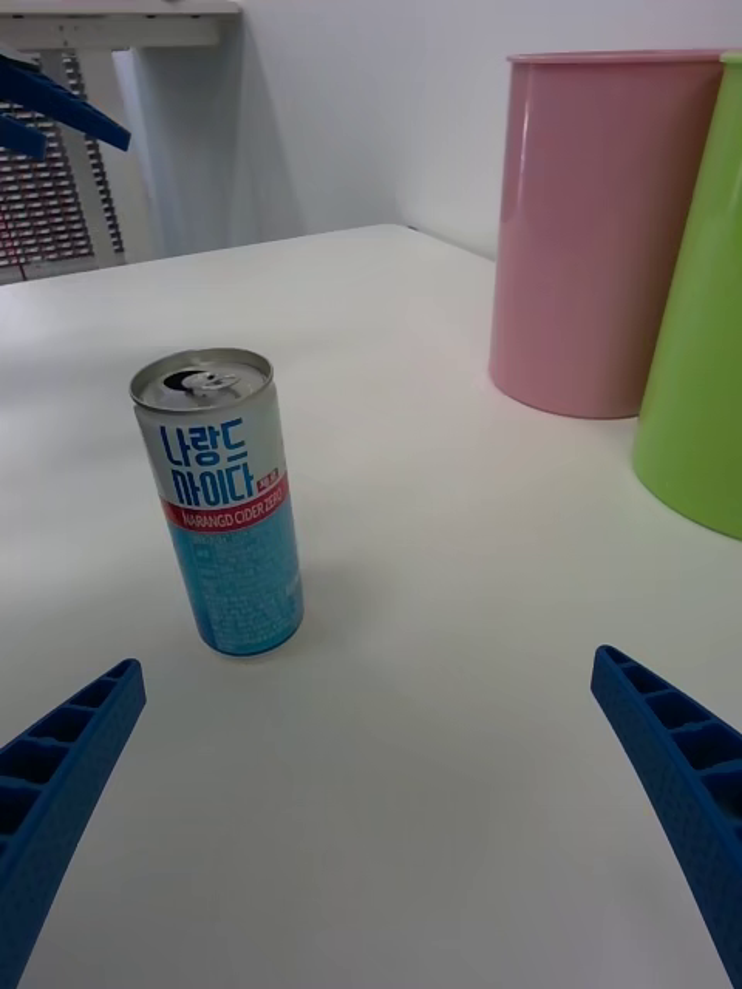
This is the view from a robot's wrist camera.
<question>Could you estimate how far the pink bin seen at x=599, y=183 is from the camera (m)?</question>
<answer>about 0.359 meters</answer>
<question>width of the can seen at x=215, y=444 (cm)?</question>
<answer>about 4.8 centimeters</answer>
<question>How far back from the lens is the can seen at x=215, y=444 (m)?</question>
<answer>about 0.208 meters</answer>
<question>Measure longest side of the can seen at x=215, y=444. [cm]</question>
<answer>about 13.4 centimeters</answer>
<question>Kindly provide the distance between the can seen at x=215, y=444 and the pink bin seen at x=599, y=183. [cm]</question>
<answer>about 29.6 centimeters</answer>
